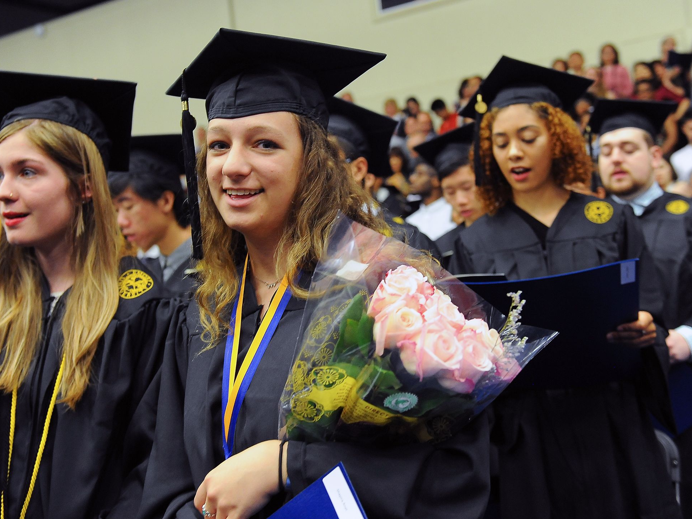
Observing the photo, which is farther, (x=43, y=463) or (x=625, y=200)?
(x=625, y=200)

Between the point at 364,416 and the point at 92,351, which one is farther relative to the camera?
the point at 92,351

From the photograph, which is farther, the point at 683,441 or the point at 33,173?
the point at 683,441

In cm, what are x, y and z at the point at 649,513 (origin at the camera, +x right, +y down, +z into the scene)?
(105, 88, 242)

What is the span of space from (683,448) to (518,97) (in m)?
1.73

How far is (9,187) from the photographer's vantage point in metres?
2.25

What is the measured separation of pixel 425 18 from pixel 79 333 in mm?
9930

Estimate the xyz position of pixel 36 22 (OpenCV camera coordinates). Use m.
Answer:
(-6.14, -4.70, 13.90)

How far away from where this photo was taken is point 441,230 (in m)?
5.62

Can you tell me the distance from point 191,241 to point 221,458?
0.64 metres

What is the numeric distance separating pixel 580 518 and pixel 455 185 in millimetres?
2299

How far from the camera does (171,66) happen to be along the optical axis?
12.4 metres

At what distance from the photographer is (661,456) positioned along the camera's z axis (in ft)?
8.37

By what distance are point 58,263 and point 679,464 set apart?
8.14 ft

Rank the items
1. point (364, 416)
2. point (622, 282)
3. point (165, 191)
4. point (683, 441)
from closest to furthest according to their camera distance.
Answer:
point (364, 416), point (622, 282), point (683, 441), point (165, 191)

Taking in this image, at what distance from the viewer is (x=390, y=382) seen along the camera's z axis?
1.31 metres

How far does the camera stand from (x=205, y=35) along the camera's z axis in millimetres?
11997

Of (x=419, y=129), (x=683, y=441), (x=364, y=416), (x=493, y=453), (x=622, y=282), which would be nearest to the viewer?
(x=364, y=416)

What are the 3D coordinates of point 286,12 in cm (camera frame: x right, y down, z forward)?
(-100, -411, 1166)

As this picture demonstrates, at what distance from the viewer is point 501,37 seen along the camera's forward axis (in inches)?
414

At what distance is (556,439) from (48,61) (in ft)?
44.0

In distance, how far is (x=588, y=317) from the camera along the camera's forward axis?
2.20m

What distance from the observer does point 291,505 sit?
1.38m
